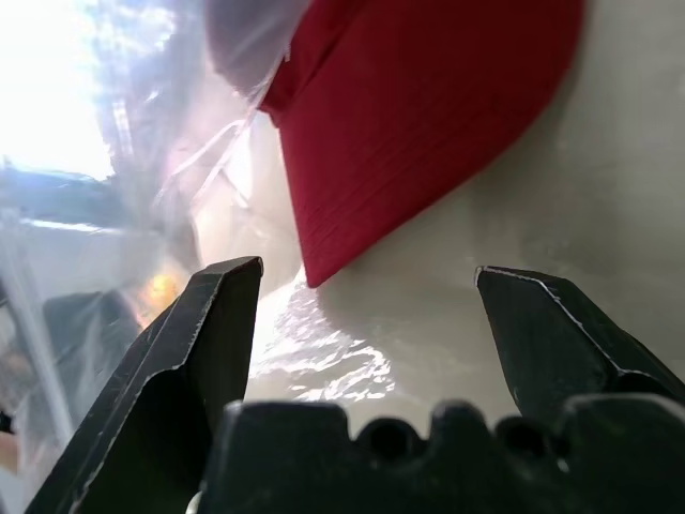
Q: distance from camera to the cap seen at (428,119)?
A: 11.1 centimetres
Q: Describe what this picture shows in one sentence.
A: A dark two-jawed gripper is near a red fabric cap on a pale, shiny surface, with clear plastic on the left side.
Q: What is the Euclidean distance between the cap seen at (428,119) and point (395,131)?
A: 1.1 centimetres
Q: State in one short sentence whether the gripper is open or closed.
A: The gripper is open.
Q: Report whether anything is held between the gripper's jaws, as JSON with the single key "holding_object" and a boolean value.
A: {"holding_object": false}
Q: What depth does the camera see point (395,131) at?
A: 11.8 centimetres
